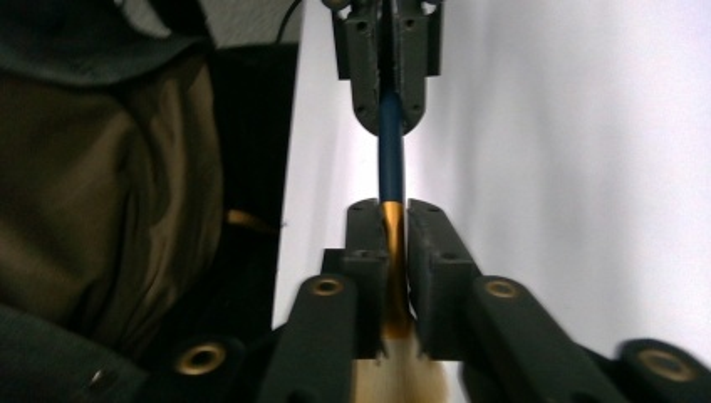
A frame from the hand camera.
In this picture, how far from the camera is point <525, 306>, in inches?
Roughly 2.5 in.
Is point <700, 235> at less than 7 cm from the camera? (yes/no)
no
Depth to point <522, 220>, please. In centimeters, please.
I'd estimate 19.7 cm.
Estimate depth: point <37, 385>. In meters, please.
Estimated at 0.224 m.
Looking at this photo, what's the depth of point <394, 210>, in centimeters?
I'd estimate 10.1 cm.
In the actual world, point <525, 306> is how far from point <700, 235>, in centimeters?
About 18.8 cm.
